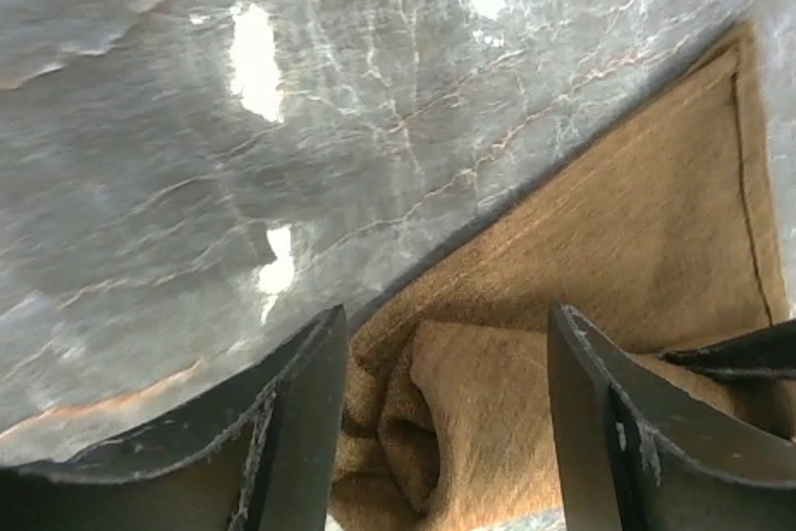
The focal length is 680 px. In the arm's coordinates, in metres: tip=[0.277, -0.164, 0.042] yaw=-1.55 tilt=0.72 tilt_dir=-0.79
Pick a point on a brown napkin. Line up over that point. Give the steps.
Brown napkin: pixel (652, 232)
Going straight down, the gripper lands at: (369, 263)
Gap right in the picture ≈ 0.110 m
Gap up in the picture ≈ -0.016 m (measured in the arm's xy plane; from this camera angle, the point appears above the landing spot)
Picture right, in the arm's axes = (cos(yaw), sin(yaw)) = (cos(-1.55), sin(-1.55)) = (0.021, -1.000)
Picture up, in the arm's axes = (-sin(yaw), cos(yaw)) = (1.000, 0.021)
Move = gap right × picture right + gap up × picture up = 0.110 × (0.021, -1.000) + (-0.016) × (1.000, 0.021) = (-0.014, -0.110) m
New position = tip + move = (0.277, -0.164) + (-0.014, -0.110) = (0.263, -0.274) m
Length of the move = √((-0.014)² + (-0.110)²) = 0.111 m
Already lined up (within 0.02 m)? 0.111 ≥ 0.02, so no
